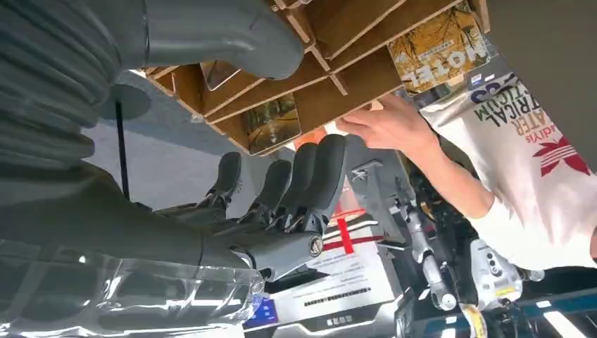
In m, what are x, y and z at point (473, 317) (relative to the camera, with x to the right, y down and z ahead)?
(0.954, 0.803, 1.650)

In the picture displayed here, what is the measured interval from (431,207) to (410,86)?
76.36 inches

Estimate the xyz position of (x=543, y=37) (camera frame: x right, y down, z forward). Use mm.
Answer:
(238, -130, 293)

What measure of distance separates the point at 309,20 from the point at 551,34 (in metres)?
0.240

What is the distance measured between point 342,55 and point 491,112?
0.750m

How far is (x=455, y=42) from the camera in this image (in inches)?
8.07

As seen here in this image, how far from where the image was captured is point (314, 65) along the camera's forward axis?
24.0 centimetres

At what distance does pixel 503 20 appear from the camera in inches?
12.89

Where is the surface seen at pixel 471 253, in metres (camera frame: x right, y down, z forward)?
(0.995, 0.478, 1.747)

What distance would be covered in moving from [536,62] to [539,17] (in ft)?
0.195

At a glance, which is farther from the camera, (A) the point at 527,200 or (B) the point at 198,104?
(A) the point at 527,200

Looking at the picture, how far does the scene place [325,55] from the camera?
0.747ft

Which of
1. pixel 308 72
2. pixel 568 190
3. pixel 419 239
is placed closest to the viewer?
pixel 308 72

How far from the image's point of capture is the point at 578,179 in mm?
705

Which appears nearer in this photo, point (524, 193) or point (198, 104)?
point (198, 104)

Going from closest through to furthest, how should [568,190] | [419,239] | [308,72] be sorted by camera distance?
[308,72]
[568,190]
[419,239]

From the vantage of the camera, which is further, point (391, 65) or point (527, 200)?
point (527, 200)

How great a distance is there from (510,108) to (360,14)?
757 millimetres

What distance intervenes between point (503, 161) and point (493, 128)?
90mm

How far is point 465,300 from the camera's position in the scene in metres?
1.725

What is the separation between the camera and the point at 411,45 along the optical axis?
0.719 feet

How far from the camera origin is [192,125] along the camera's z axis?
175.1cm

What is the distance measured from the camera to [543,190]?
2.414 feet
